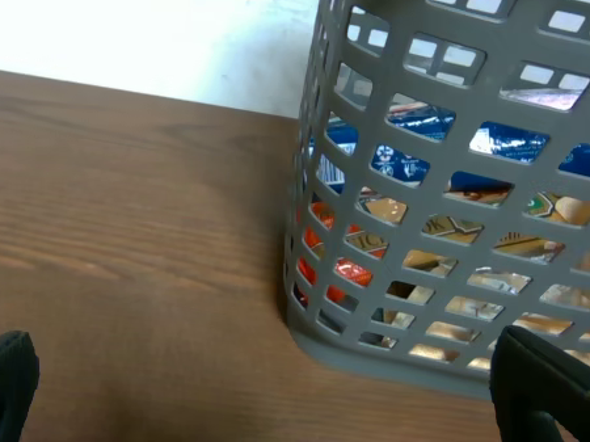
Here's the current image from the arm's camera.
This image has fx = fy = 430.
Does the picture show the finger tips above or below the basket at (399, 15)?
The finger tips appear below the basket at (399, 15) in the picture.
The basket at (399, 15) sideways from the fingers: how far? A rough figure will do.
Best guess: 0.06 metres right.
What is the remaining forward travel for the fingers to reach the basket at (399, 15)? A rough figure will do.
The basket at (399, 15) is 0.10 metres ahead.
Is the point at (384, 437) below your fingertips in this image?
Yes.
